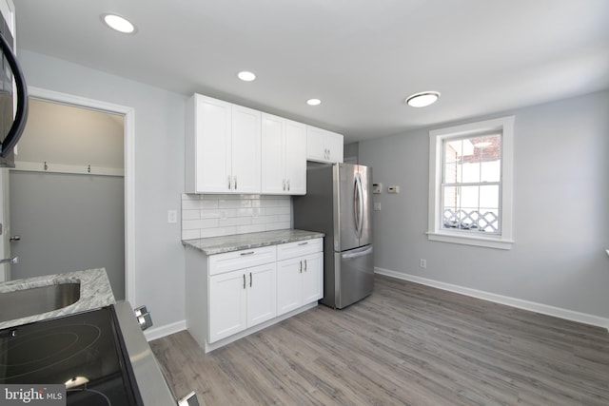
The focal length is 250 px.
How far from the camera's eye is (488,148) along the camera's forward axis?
332 cm

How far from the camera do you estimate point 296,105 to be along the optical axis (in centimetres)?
284

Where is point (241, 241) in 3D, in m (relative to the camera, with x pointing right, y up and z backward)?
(-0.64, -0.38, -2.53)

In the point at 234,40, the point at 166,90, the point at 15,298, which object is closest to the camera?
the point at 15,298

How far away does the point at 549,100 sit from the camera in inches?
108

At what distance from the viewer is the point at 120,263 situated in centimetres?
310

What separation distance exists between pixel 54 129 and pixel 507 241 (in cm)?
533

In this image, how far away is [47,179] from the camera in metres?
2.62

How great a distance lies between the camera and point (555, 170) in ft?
9.07

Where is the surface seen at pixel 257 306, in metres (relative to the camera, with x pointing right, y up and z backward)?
(-0.46, -1.02, -2.45)

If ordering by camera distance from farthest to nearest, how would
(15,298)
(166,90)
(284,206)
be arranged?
(284,206)
(166,90)
(15,298)

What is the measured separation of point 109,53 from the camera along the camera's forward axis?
6.00ft

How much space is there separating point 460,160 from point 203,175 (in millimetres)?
3415

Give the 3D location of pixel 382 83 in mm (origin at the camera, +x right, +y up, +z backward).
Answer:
(715, 1106, -2311)

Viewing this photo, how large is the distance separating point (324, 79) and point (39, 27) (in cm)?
194

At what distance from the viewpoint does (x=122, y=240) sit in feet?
10.2

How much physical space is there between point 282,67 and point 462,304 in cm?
339

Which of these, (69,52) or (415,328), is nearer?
(69,52)

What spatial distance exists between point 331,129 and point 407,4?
2.48 meters

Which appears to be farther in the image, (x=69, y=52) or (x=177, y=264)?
(x=177, y=264)

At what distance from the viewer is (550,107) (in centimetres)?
279

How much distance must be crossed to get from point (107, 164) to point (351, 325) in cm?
336

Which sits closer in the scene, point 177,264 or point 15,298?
point 15,298
